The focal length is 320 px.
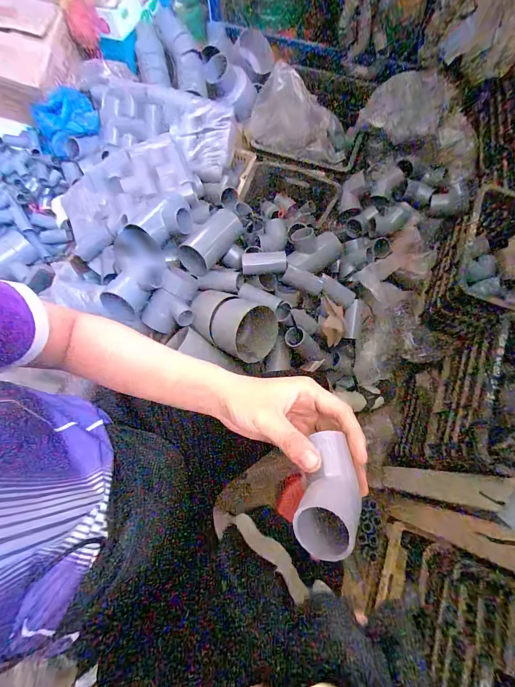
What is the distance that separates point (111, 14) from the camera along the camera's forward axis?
105.7 cm

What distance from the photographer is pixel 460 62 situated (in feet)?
3.335

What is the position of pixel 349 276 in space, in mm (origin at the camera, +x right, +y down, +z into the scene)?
(288, -208, 987)

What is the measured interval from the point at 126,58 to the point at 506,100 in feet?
4.337

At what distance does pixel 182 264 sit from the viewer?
2.939 ft

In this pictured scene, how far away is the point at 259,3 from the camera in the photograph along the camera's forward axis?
1.185m

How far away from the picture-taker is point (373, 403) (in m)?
1.062

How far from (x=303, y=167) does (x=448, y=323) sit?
742 mm

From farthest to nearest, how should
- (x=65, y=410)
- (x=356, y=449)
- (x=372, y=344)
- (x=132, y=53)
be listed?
1. (x=132, y=53)
2. (x=372, y=344)
3. (x=65, y=410)
4. (x=356, y=449)

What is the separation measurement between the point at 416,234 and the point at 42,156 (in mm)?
1364

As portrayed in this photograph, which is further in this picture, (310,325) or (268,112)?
(268,112)

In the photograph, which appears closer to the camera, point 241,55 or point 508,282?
point 508,282

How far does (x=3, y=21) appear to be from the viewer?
1.089m

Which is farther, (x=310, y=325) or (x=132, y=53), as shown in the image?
(x=132, y=53)

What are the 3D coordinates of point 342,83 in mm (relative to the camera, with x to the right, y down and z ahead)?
(309, -947, 1153)

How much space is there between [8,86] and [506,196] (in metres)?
1.605

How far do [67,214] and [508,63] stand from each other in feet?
4.834

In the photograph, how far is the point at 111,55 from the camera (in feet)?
3.947

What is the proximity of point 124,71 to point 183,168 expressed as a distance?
392 mm

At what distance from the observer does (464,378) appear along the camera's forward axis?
70.6 centimetres

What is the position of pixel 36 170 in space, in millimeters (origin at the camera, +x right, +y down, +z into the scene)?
(-824, -643, 1178)

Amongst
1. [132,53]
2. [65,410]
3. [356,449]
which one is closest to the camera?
[356,449]

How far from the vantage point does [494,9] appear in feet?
3.024
